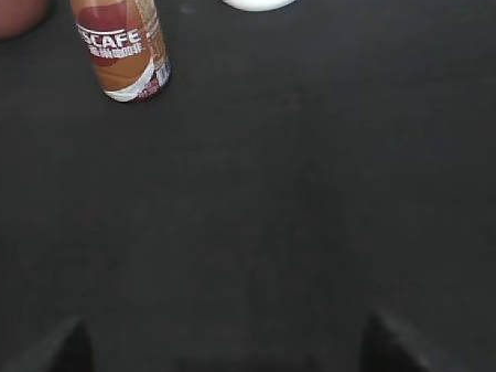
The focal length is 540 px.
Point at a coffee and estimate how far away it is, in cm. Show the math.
Pixel: (119, 49)
Opposite edges: (89, 52), (162, 34)
Apparent span = √((162 − 89)² + (52 − 34)²) = 75 px
True span ≈ 4.4 cm
Distance from the camera = focal length × true span / apparent span = 540 × 4.4 / 75 = 31.7 cm
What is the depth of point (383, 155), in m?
0.306
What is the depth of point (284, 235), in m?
0.284
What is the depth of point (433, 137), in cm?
30.9
